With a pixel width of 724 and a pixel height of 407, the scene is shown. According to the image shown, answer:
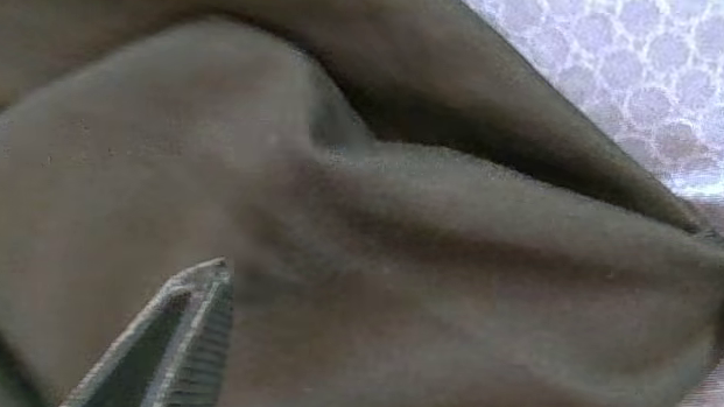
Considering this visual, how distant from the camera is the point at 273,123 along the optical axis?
13.2 centimetres

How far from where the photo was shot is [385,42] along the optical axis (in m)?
0.13

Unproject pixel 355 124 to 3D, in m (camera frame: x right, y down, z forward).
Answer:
(-0.001, -0.014, 0.136)

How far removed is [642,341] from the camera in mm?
120

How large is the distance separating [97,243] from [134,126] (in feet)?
0.08

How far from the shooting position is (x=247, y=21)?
14.0 centimetres

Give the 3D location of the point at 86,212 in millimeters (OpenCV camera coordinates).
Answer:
(-51, 2, 146)

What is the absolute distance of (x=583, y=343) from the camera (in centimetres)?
12.2

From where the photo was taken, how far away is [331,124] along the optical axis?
0.13 meters

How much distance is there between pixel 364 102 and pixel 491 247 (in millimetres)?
36

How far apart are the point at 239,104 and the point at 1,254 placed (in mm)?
59

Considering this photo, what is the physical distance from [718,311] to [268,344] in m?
0.08

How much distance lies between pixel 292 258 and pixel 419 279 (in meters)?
0.02

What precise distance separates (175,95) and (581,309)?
80 mm

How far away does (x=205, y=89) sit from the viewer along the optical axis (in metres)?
0.14

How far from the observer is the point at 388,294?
0.13 metres

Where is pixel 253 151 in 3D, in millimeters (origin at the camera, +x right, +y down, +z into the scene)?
(-18, -9, 133)

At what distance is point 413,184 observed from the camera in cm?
12.4
